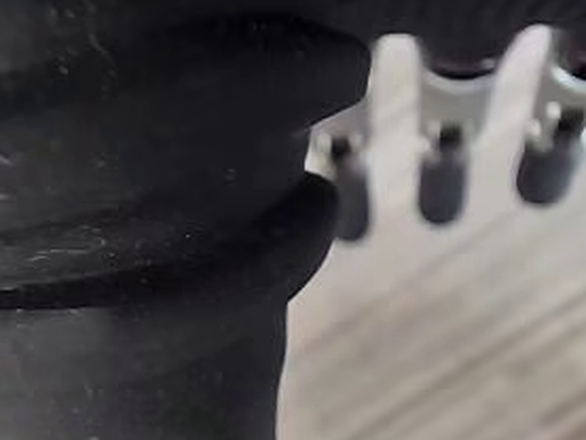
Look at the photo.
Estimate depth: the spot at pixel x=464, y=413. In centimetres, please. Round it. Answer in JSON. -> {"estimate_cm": 55}
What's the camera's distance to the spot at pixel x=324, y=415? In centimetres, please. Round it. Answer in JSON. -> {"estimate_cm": 60}
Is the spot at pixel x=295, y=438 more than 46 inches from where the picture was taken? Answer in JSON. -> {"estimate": false}
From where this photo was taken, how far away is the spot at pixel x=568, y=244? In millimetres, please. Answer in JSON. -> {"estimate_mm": 546}
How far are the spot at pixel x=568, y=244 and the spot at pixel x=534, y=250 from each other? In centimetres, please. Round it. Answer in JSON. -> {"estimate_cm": 3}
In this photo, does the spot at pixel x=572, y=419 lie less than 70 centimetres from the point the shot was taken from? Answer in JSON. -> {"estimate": true}
